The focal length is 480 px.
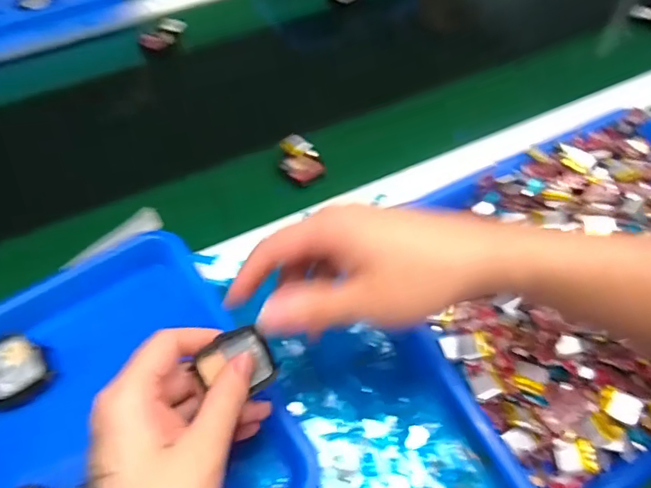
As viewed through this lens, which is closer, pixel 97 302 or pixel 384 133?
pixel 97 302

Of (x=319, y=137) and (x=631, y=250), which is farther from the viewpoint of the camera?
(x=319, y=137)

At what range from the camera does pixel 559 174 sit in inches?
16.42

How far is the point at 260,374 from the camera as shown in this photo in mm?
284

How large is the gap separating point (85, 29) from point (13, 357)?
447 millimetres

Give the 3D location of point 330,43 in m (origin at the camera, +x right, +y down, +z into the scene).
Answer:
(0.008, -0.338, 0.812)

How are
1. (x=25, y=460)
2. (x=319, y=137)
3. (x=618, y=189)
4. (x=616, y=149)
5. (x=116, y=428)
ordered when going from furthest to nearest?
(x=319, y=137), (x=616, y=149), (x=618, y=189), (x=25, y=460), (x=116, y=428)

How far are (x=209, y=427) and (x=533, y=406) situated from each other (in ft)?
0.708

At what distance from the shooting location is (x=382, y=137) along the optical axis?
1.017 m

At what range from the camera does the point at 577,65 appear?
1.193 meters

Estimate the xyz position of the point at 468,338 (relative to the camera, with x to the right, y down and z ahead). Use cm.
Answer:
(10.8, 7.1, 36.2)

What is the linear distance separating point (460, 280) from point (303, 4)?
0.655 metres

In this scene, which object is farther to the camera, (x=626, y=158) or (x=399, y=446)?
(x=626, y=158)

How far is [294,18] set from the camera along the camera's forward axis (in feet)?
2.532

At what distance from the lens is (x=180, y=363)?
0.263 metres

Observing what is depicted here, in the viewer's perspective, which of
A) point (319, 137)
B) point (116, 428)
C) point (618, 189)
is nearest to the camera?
point (116, 428)

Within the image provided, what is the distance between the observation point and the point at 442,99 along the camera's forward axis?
3.178 ft

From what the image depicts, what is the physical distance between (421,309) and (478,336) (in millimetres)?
134

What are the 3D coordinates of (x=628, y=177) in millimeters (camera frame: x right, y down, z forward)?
(263, -58, 417)

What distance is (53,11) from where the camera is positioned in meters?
0.616

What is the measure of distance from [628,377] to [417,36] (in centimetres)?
103.7

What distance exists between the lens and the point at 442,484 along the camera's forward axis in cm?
31.9

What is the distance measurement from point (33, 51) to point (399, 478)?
62.3cm
